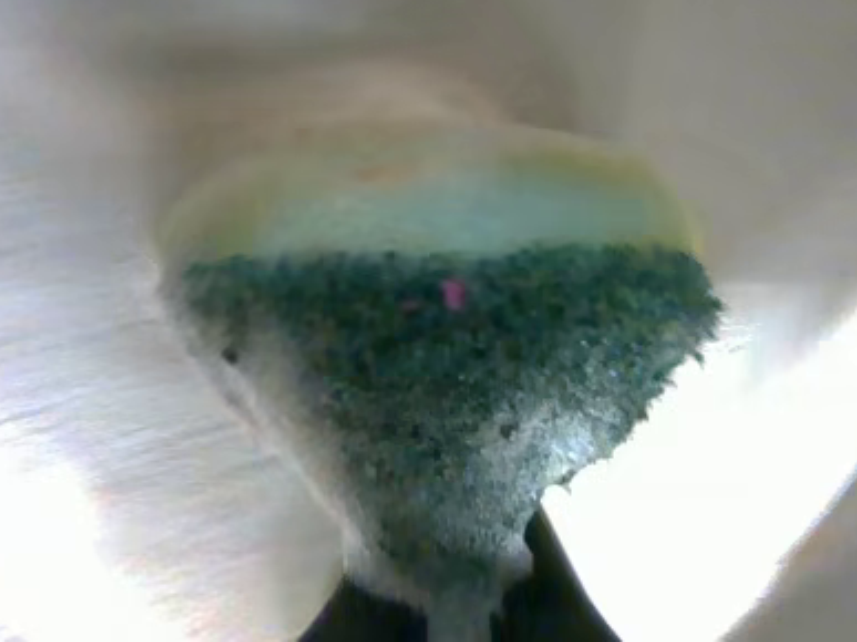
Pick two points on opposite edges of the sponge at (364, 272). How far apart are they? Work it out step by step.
Physical size ~ 4.7 cm
Edge pixels: (227, 171), (608, 453)
Size in pixels = sqrt((608 - 227)**2 + (453 - 171)**2) = 474 px
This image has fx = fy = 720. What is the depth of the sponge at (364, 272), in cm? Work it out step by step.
Depth = focal length * physical size / size in pixels = 720 * 4.7 / 474 = 7.1 cm
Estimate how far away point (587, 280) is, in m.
0.07
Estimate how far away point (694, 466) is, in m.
0.12
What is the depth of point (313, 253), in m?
0.07
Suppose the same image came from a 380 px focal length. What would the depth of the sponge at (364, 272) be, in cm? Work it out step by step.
Depth = focal length * physical size / size in pixels = 380 * 4.7 / 474 = 3.8 cm
